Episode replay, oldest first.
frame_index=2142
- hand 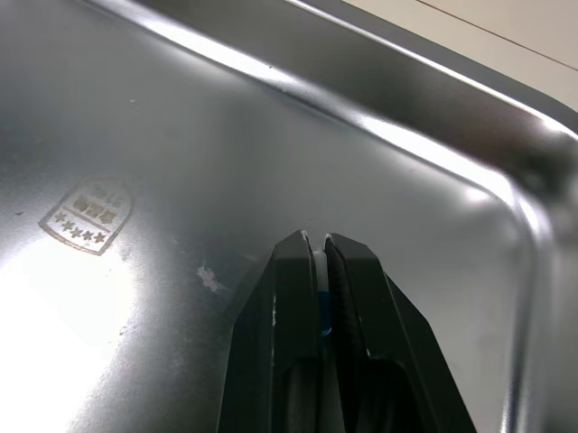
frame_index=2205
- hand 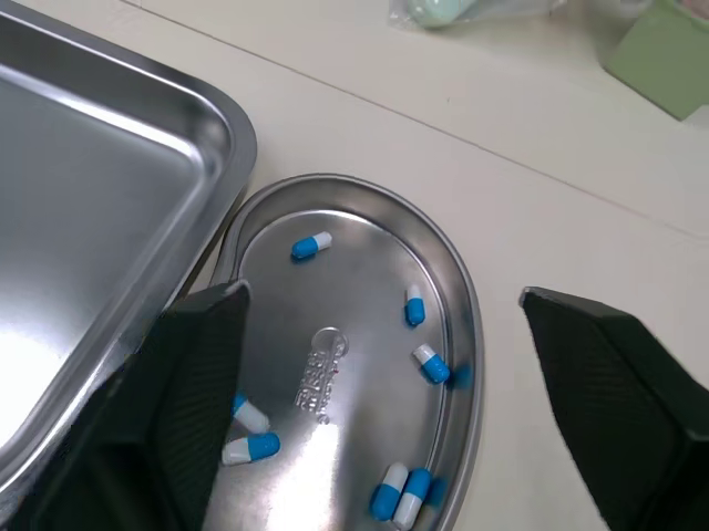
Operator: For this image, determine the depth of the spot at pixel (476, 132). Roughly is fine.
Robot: Its depth is about 29cm.
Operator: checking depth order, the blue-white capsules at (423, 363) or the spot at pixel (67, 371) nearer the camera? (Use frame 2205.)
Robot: That would be the spot at pixel (67, 371).
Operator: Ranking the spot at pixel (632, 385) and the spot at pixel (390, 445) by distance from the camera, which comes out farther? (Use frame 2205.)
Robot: The spot at pixel (390, 445), I'd say.
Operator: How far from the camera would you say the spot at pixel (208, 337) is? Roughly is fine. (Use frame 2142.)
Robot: The depth is 9cm.
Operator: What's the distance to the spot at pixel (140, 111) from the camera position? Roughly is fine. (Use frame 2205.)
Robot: Roughly 21cm from the viewpoint.
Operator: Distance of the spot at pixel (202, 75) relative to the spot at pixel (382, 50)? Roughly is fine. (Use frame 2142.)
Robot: Roughly 6cm.
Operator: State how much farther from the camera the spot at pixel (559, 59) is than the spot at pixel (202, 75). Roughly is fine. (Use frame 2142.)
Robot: by 5cm
